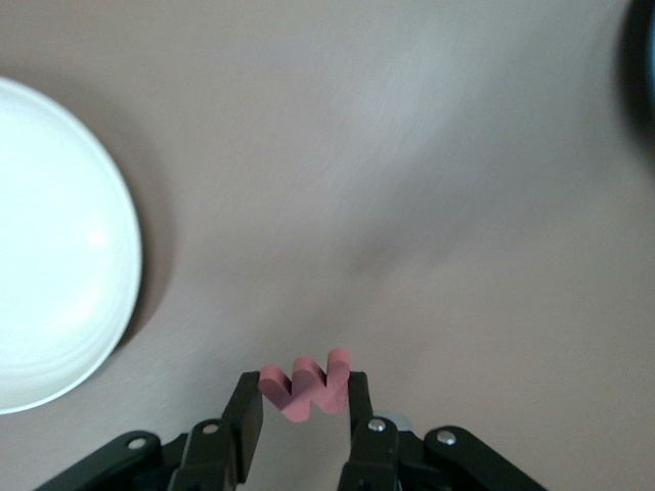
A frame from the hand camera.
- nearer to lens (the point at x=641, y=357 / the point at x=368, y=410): the point at x=368, y=410
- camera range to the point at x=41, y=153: 23.8 cm
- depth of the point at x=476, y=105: 24.2 cm
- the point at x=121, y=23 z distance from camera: 23.7 cm
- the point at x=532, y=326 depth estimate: 25.4 cm
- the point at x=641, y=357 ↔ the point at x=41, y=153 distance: 39.9 cm
